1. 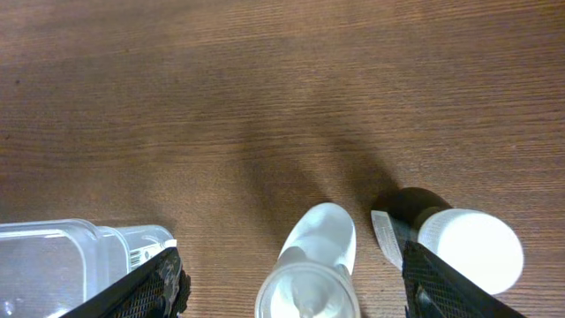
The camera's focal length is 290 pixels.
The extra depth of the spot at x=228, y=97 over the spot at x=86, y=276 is 11.1 centimeters.
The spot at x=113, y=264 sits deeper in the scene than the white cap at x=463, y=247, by 4.1 centimeters.
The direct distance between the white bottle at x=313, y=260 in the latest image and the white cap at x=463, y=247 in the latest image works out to 5.9 centimeters.
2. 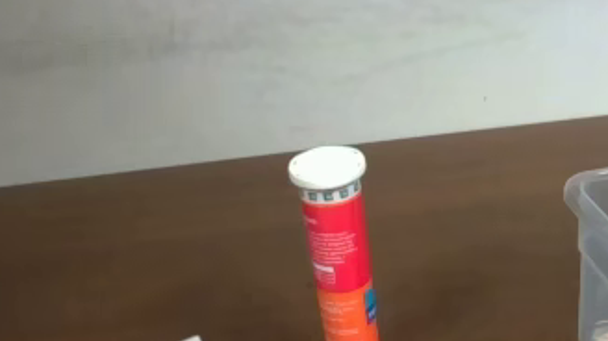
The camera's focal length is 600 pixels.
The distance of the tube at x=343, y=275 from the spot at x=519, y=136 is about 38.5 centimeters.
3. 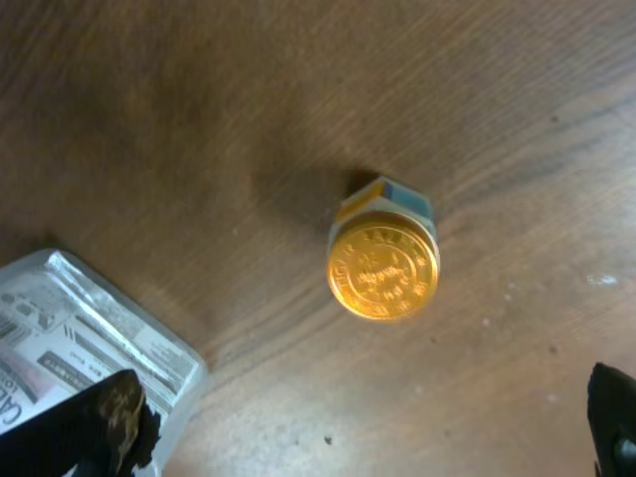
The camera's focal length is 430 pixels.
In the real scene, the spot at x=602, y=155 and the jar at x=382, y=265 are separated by 10.4 centimeters, point to point.
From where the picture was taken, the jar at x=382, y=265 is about 14.7 centimeters away.
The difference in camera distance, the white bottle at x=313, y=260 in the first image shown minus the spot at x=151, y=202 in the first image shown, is -14.8 centimeters.
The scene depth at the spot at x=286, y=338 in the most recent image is 23.3 centimeters.
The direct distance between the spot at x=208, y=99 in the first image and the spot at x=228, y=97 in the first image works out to 1.7 centimeters.
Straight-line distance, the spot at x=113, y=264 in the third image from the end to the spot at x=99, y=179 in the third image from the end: 12.7 centimeters.
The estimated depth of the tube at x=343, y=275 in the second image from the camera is 28.1 centimeters.
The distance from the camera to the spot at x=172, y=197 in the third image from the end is 23.5 centimeters.
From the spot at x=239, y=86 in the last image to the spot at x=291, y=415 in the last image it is 18.4 centimeters.
